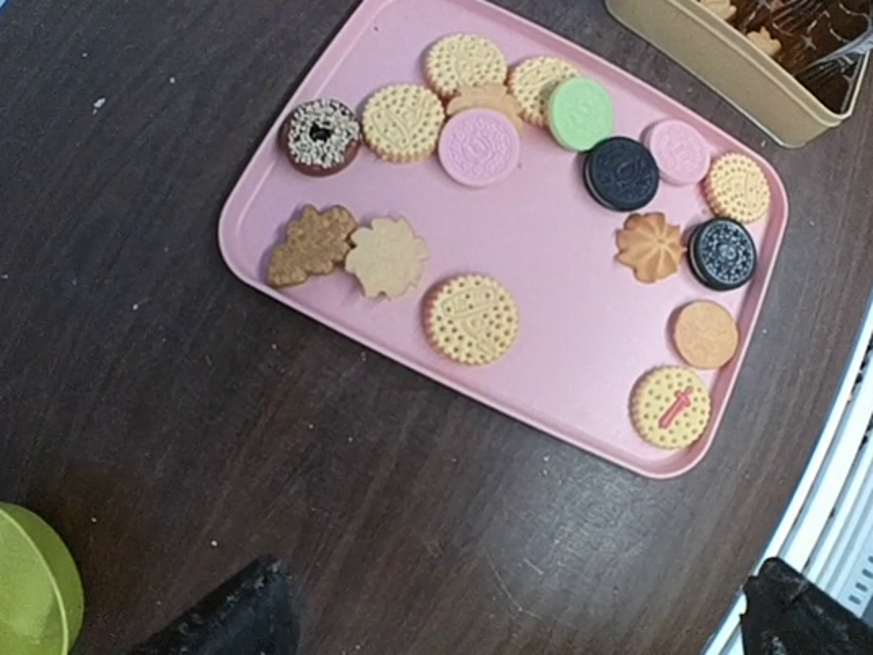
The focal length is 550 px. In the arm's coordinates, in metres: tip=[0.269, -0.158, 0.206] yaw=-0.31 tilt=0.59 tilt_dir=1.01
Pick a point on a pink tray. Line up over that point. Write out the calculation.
Pink tray: pixel (531, 230)
Going straight down, the gripper lands at: (459, 464)
Offset right in the picture: about 0.038 m
Offset up in the picture: about 0.130 m
Picture right, in the arm's axes = (cos(yaw), sin(yaw)) = (cos(-0.31), sin(-0.31)) = (0.952, -0.305)
Picture up, in the arm's axes = (-sin(yaw), cos(yaw)) = (0.305, 0.952)
Move = offset right * picture right + offset up * picture up = 0.038 * (0.952, -0.305) + 0.130 * (0.305, 0.952) = (0.076, 0.112) m
Goal = tip + move = (0.269, -0.158) + (0.076, 0.112) = (0.345, -0.046) m
Distance to move = sqrt(0.076^2 + 0.112^2) = 0.135 m
Lined up to begin with (within 0.02 m)? 0.135 >= 0.02, so no
